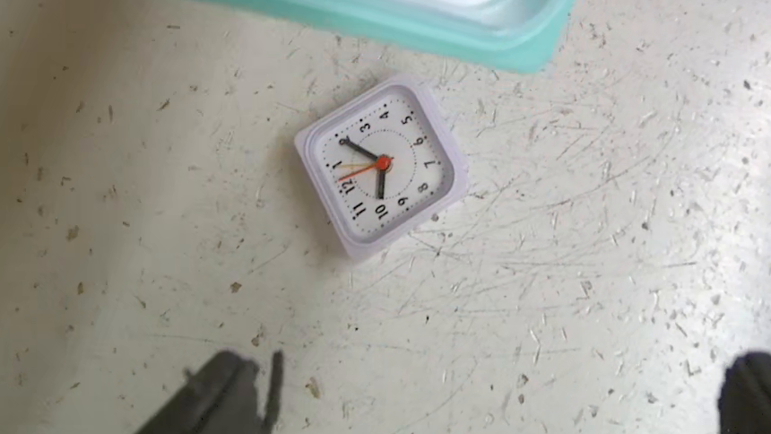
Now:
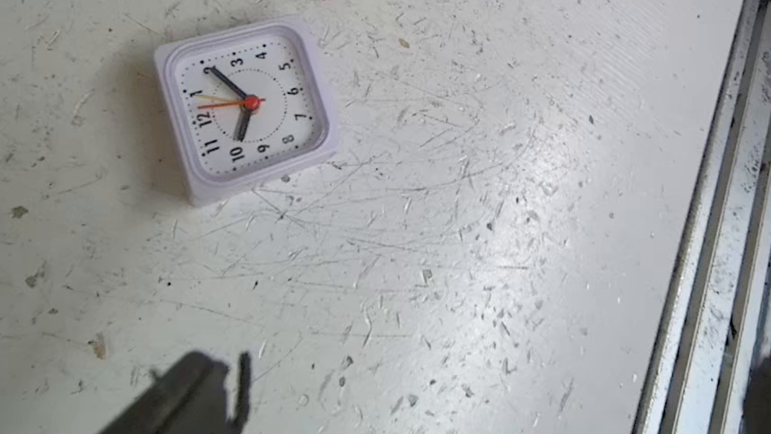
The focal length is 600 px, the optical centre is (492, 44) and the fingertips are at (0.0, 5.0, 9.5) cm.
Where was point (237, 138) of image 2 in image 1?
[378, 196]
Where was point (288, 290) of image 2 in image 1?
[456, 320]
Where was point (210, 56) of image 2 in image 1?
[342, 129]
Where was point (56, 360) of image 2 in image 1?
[285, 403]
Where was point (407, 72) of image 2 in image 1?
[530, 86]
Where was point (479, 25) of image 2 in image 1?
[596, 16]
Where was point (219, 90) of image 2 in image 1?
[355, 157]
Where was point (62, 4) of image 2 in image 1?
[229, 107]
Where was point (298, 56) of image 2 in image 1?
[415, 108]
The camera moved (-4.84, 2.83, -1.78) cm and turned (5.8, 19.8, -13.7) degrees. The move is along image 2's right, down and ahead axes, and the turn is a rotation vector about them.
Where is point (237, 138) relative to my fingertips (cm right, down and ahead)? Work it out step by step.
In image 1: (378, 196)
Lens distortion: small
Without the rotation = (378, 196) rotated by (-5.8, -19.8, 13.7) degrees = (81, 226)
Disparity in x = 81 − 237 = -156 px
Pixels from centre = 81 − 492 = -411 px
Depth = (focal length × move right − pixels from centre × move ahead) / disparity = (600 × (-4.84) − (-411) × (-1.78)) / (-156) = (-2904 − 731.58) / (-156) = -3635.58 / (-156) = 23.3 cm
Right of the camera ≈ -9.9 cm
Down from the camera ≈ 3.4 cm
Offset = (right, down, depth) − fingertips = (-9.9, 3.4, 23.3) − (0.0, 5.0, 9.5) = (-9.9, -1.6, 13.8) cm
Between the fingers? no
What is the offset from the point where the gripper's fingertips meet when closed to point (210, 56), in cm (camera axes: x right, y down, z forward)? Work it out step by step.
In image 1: (342, 129)
Lens distortion: small
Without the rotation = (342, 129) rotated by (-5.8, -19.8, 13.7) degrees = (57, 139)
Disparity in x = 57 − 210 = -153 px
Pixels from centre = 57 − 492 = -435 px
Depth = (focal length × move right − pixels from centre × move ahead) / disparity = (600 × (-4.84) − (-435) × (-1.78)) / (-153) = (-2904 − 774.3) / (-153) = -3678.3 / (-153) = 24.0 cm
Right of the camera = (x − centre x) × depth / focal length = (210 − 492) × 24.0 / 600 = -11.3 cm
Down from the camera = (y − centre y) × depth / focal length = (56 − 44) × 24.0 / 600 = 0.5 cm
Offset = (right, down, depth) − fingertips = (-11.3, 0.5, 24.0) − (0.0, 5.0, 9.5) = (-11.3, -4.5, 14.5) cm
Between the fingers? no
